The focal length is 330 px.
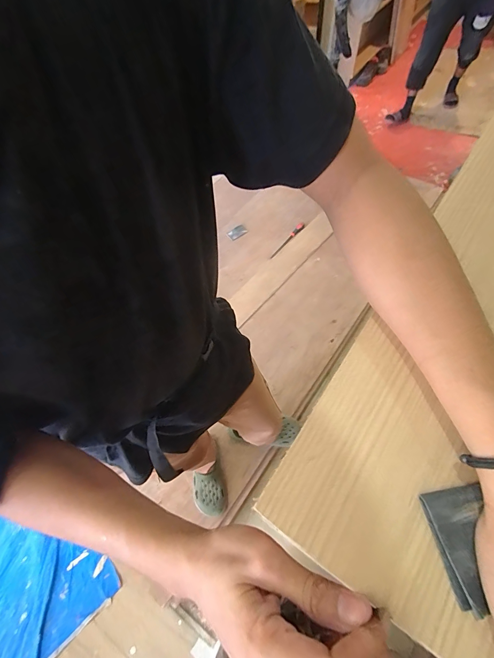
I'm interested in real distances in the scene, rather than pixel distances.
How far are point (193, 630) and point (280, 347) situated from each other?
41.48 inches

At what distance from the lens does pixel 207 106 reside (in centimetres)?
22.5

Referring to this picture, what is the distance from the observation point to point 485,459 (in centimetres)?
17.7

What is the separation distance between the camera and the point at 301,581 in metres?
0.180

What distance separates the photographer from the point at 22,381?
0.236 meters

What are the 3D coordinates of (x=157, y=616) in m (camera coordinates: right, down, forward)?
(-0.304, 0.977, 1.119)

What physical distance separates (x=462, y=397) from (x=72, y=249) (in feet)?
0.810

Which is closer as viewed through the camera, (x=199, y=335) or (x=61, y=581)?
(x=199, y=335)

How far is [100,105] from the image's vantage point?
0.572 ft

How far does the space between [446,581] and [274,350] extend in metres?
1.327

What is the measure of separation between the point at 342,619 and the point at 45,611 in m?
1.473

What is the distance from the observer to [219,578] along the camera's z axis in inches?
7.54

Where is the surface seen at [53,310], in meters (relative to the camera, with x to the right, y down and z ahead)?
(-0.127, -0.012, 0.217)

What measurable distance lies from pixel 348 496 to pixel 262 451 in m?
1.097

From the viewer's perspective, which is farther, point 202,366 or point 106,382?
point 202,366

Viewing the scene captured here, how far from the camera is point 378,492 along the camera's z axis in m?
0.200

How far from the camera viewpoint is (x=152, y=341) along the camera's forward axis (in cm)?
32.4

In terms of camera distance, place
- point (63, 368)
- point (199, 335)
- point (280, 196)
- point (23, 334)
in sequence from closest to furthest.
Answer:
1. point (23, 334)
2. point (63, 368)
3. point (199, 335)
4. point (280, 196)

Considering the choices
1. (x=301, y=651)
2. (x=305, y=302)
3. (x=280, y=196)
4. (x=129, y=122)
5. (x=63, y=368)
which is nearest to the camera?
(x=301, y=651)

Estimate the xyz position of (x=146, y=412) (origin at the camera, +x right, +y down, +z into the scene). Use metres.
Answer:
(-0.125, 0.103, 0.410)

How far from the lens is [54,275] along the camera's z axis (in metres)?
0.202

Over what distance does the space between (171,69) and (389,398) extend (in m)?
0.248

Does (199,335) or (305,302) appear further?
(305,302)
